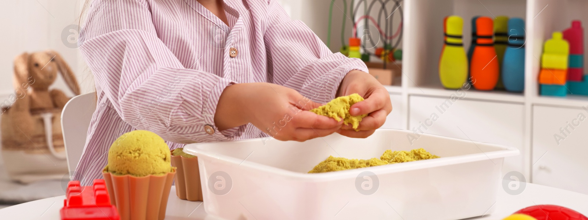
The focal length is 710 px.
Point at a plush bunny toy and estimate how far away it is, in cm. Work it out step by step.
Position in the image: (38, 88)
Endpoints: (15, 139), (54, 51)
Size in pixels = sqrt((54 - 15)**2 + (139 - 51)**2) = 96 px
Real size ~ 26.0 cm
Depth = focal length * real size / size in pixels = 710 * 26.0 / 96 = 192.3 cm
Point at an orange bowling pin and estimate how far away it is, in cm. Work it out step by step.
Position in the image: (484, 57)
Endpoints: (484, 17), (484, 90)
Size in pixels = 90 - 17 = 73 px
Real size ~ 18.5 cm
Depth = focal length * real size / size in pixels = 710 * 18.5 / 73 = 179.9 cm
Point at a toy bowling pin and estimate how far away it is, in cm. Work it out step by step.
Position in the image: (453, 55)
Endpoints: (452, 88), (454, 16)
Size in pixels = sqrt((454 - 452)**2 + (88 - 16)**2) = 72 px
Real size ~ 18.8 cm
Depth = focal length * real size / size in pixels = 710 * 18.8 / 72 = 185.4 cm
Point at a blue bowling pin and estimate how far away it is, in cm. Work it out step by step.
Position in the image: (514, 57)
Endpoints: (513, 91), (517, 17)
Size in pixels = sqrt((517 - 513)**2 + (91 - 17)**2) = 74 px
Real size ~ 18.2 cm
Depth = focal length * real size / size in pixels = 710 * 18.2 / 74 = 174.6 cm
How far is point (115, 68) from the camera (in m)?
1.09
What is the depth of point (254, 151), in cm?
103.6
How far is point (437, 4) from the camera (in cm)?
199.9
